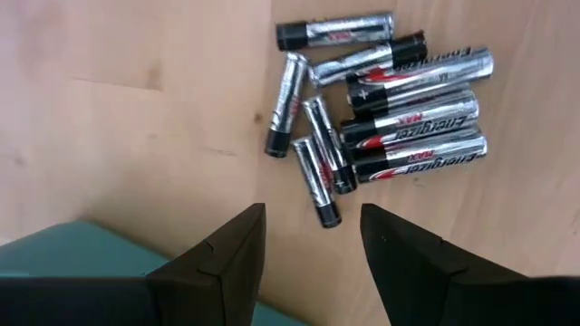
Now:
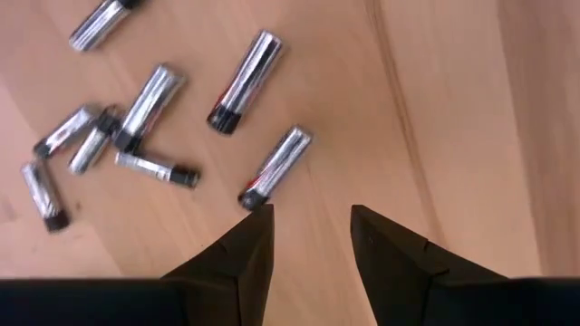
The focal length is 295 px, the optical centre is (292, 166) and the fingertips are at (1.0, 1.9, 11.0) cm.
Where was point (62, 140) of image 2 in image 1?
[337, 42]
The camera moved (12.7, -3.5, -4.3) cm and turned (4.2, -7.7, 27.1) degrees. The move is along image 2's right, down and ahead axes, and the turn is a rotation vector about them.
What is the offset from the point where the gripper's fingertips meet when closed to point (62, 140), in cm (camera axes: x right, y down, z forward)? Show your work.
Same point in image 1: (337, 42)
Lens distortion: small
Without the rotation = (337, 42) rotated by (-4.2, 7.7, -27.1) degrees = (319, 48)
Shift in x = 319 - 62 = 257 px
Pixels from centre = 319 - 292 = 27 px
Depth = (focal length · move right - pixels from centre · move ahead) / shift = (295 · 12.7 - 27 · (-4.3)) / 257 = (3746.5 - (-116.1)) / 257 = 3862.6 / 257 = 15.0 cm
Right of the camera = (x - centre x) · depth / focal length = (62 - 292) · 15.0 / 295 = -11.7 cm
Down from the camera = (y - centre y) · depth / focal length = (140 - 166) · 15.0 / 295 = -1.3 cm
From the fingertips = (right, down, depth) - fingertips = (-11.7, -1.3, 15.0) - (1.0, 1.9, 11.0) = (-12.7, -3.2, 4.0) cm
Between the fingers? no
